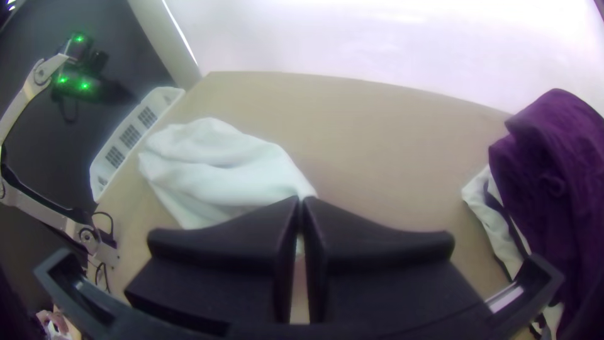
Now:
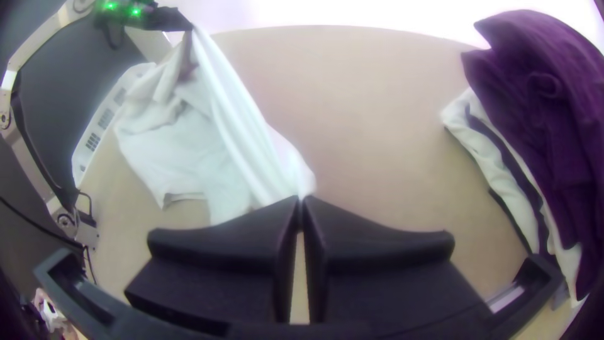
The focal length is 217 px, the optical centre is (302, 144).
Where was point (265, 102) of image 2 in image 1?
[303, 163]
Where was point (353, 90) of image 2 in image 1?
[386, 160]
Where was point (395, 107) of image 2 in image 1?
[423, 180]
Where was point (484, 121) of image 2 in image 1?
[498, 200]
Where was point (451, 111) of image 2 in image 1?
[471, 188]
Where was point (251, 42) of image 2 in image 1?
[288, 93]
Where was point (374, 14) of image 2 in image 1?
[405, 71]
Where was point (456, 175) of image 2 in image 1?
[468, 244]
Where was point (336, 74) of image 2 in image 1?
[372, 142]
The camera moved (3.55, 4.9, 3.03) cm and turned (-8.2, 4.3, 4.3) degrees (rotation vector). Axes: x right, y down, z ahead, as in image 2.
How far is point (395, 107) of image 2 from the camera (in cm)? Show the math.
In image 1: (423, 180)
Lens distortion: too large to triangulate
Depth by eye: about 27.1 cm
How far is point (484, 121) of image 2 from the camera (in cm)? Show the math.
In image 1: (498, 200)
Lens distortion: too large to triangulate
Depth by eye: about 16.9 cm
